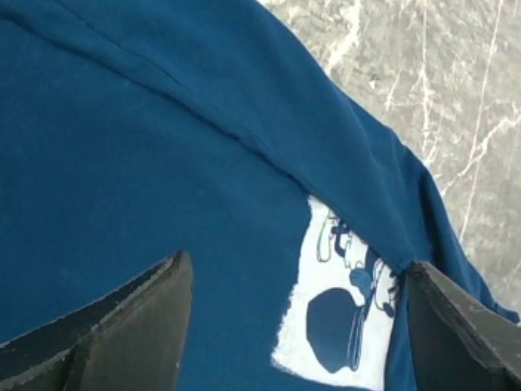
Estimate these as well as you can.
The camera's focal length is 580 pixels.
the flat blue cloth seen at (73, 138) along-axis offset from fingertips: 10.1 cm
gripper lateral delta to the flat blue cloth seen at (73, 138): 10.4 cm to the left
